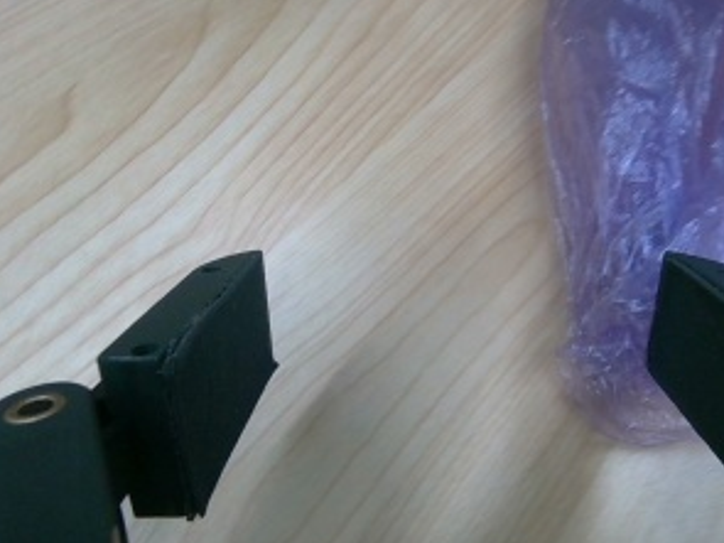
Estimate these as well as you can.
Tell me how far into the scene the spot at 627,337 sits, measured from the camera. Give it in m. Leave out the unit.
0.106

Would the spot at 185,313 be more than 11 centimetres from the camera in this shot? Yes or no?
no

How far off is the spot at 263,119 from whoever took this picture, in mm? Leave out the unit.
159

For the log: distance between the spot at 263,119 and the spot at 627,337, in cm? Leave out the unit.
11.5

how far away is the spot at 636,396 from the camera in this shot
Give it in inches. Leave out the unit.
4.1

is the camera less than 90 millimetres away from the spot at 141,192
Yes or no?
no

